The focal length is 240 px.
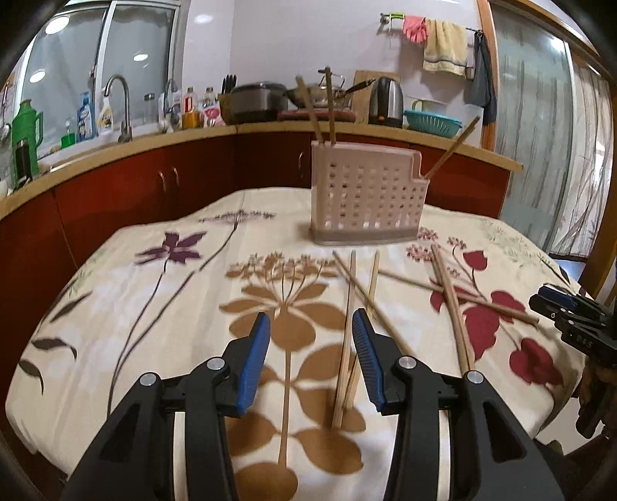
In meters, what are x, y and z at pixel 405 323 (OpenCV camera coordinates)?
(0.098, 0.066, 0.222)

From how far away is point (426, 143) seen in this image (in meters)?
0.632

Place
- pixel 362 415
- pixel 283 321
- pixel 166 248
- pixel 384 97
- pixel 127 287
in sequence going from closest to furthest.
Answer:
pixel 362 415 → pixel 283 321 → pixel 127 287 → pixel 166 248 → pixel 384 97

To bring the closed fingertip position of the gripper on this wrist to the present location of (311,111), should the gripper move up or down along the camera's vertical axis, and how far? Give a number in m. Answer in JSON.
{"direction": "up", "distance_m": 0.211}

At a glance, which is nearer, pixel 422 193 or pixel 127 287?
pixel 127 287

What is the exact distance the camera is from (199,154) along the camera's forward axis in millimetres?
770

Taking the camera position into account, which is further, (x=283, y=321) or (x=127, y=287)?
(x=127, y=287)

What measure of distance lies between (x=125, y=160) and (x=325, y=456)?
2.595 ft

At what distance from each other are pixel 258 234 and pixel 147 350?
0.826 feet

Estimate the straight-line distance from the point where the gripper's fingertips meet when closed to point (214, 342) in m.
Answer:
0.115

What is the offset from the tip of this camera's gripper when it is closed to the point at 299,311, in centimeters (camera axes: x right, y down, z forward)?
(-1.0, 1.9, 10.6)

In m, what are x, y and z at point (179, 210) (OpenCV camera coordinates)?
(-0.471, -0.175, 0.749)

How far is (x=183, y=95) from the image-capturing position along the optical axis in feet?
3.095

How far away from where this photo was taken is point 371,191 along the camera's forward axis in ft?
1.040

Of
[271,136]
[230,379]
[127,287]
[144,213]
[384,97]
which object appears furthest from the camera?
[271,136]

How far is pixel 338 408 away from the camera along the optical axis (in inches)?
5.80

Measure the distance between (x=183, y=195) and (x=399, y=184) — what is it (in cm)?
74.3

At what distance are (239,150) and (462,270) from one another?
0.992 meters

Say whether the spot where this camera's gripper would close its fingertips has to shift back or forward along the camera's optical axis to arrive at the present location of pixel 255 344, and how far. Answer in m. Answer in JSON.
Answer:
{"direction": "back", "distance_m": 0.045}

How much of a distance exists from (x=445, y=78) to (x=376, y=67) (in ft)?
1.302

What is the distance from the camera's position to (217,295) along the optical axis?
250 mm

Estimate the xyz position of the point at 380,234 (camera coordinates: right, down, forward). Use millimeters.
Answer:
(110, -38, 357)

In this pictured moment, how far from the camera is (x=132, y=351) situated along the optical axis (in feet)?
0.554

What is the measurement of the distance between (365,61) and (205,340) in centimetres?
148.2

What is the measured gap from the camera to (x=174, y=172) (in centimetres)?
68.8

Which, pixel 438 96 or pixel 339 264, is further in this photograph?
pixel 438 96

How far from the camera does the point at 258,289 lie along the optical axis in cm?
26.4
